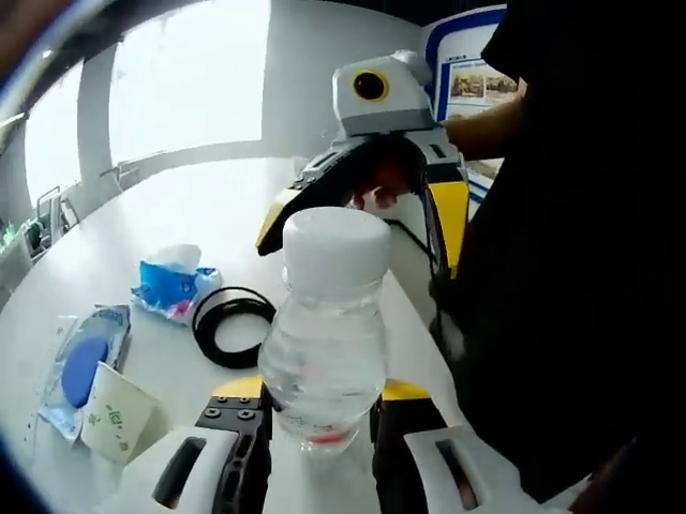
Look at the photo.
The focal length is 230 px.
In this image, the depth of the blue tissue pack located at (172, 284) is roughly two hundred seventy-six millimetres.
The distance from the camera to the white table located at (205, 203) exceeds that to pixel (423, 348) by three hundred sixty-eight millimetres.
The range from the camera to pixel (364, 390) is seventy-six millimetres.
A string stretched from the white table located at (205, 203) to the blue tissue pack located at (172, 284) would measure four hundred fifty millimetres.
